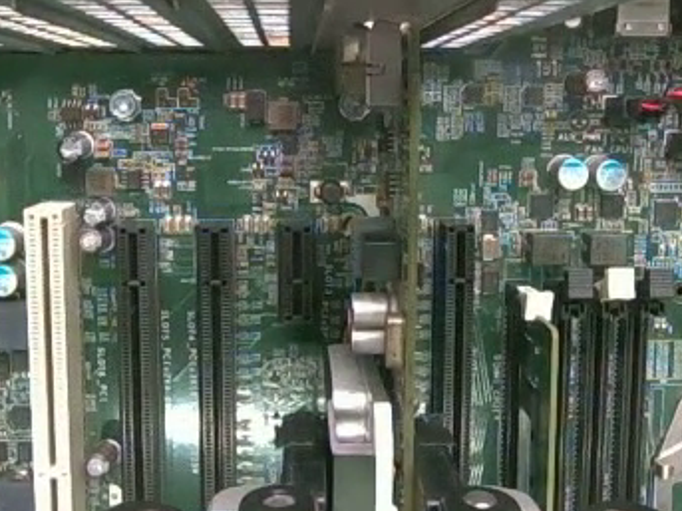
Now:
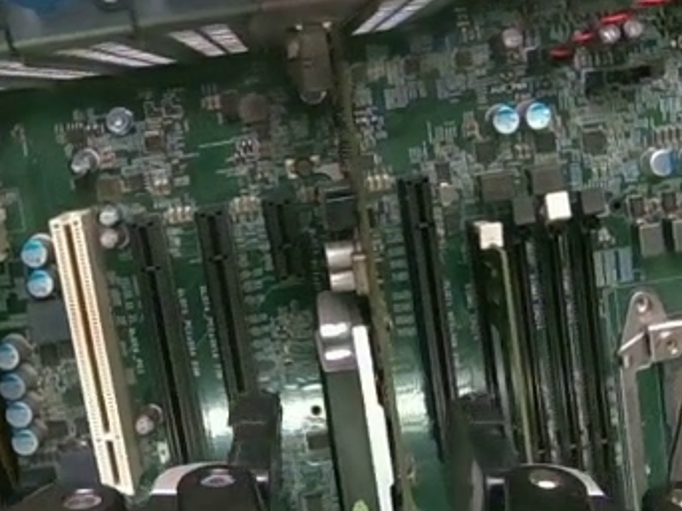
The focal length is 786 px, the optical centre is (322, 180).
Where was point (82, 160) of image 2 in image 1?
[74, 143]
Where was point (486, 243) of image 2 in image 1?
[531, 314]
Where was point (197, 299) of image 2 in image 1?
[182, 325]
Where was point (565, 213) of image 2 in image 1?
[629, 293]
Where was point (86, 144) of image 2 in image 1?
[82, 125]
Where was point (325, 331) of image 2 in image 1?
[339, 398]
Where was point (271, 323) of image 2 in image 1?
[263, 366]
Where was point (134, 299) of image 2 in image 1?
[109, 314]
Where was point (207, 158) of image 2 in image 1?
[220, 164]
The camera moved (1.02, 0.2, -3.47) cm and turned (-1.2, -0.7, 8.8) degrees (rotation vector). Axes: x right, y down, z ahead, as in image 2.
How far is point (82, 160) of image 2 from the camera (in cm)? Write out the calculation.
Same point in image 1: (74, 143)
Lens distortion: small
With the camera's turn undone = (74, 143) rotated by (1.2, 0.7, -8.8) degrees = (80, 164)
Parallax in y = 164 - 160 = 4 px, too small to triangulate
Estimated depth ≈ 22.7 cm
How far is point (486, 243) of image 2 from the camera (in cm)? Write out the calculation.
Same point in image 1: (531, 314)
Lens distortion: small
With the camera's turn undone = (531, 314) rotated by (1.2, 0.7, -8.8) degrees = (557, 263)
Parallax in x = 557 - 486 = 71 px
Pixels from centre = 557 - 322 = 235 px
Depth = (focal length * move right - pixels from centre * move ahead) / parallax = (786 * 1.02 - 235 * (-3.47)) / 71 = (801.72 - (-815.45)) / 71 = 1617.17 / 71 = 22.8 cm
